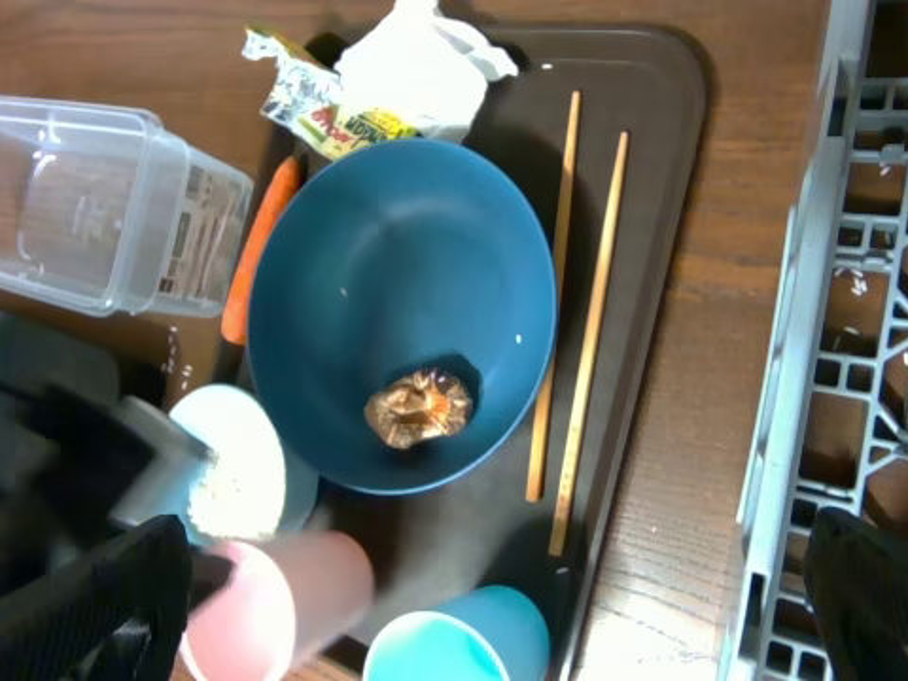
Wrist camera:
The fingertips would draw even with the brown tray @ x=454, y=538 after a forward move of 21.2 cm.
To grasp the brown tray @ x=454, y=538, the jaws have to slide left.
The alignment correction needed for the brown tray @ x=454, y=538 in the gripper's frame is 2.5 cm left and 19.0 cm down.
